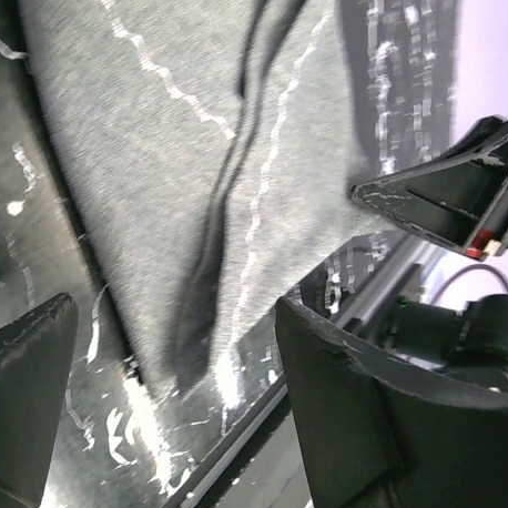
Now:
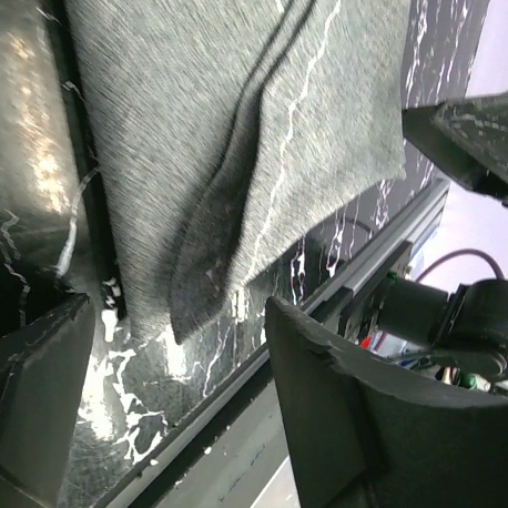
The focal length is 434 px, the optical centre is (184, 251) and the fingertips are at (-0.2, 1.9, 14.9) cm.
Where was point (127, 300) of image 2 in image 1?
[142, 370]
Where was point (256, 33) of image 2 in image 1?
[215, 158]
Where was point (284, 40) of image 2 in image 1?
[238, 156]
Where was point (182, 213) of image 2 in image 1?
[175, 300]
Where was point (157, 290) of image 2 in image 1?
[163, 360]
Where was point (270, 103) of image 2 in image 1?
[233, 205]
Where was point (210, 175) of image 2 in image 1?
[194, 267]
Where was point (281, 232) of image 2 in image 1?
[258, 301]
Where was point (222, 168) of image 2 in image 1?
[202, 260]
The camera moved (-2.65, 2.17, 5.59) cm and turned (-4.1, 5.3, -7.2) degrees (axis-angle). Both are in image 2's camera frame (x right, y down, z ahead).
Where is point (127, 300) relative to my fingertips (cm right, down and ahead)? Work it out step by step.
In image 1: (142, 370)
Lens distortion: small
Corrected for the turn = (142, 370) rotated by (4.1, -5.3, 7.2) degrees = (89, 330)
Shift in x = 89 - 127 = -38 px
Pixels from centre = 89 - 184 = -95 px
Depth = (focal length × move right - pixels from centre × move ahead) / shift = (434 × (-2.65) - (-95) × 5.59) / (-38) = (-1150.1 - (-531.05)) / (-38) = -619.05 / (-38) = 16.3 cm
Right of the camera = (x - centre x) × depth / focal length = (127 - 184) × 16.3 / 434 = -2.1 cm
Down from the camera = (y - centre y) × depth / focal length = (300 - 251) × 16.3 / 434 = 1.8 cm
From the fingertips = (right, down, depth) - fingertips = (-2.1, 1.8, 16.3) - (-0.2, 1.9, 14.9) = (-1.9, -0.1, 1.4) cm
Between the fingers? maybe
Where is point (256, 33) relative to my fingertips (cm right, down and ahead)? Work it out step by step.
In image 1: (215, 158)
Lens distortion: small
Corrected for the turn = (215, 158) rotated by (4.1, -5.3, 7.2) degrees = (189, 128)
Shift in y = 128 - 33 = 95 px
Pixels from centre = 128 - 251 = -123 px
Depth = (focal length × move down - pixels from centre × move ahead) / shift = (434 × 2.17 - (-123) × 5.59) / 95 = (941.78 - (-687.57)) / 95 = 1629.35 / 95 = 17.2 cm
Right of the camera = (x - centre x) × depth / focal length = (256 - 184) × 17.2 / 434 = 2.9 cm
Down from the camera = (y - centre y) × depth / focal length = (33 - 251) × 17.2 / 434 = -8.6 cm
From the fingertips = (right, down, depth) - fingertips = (2.9, -8.6, 17.2) - (-0.2, 1.9, 14.9) = (3.1, -10.5, 2.3) cm
Between the fingers? no
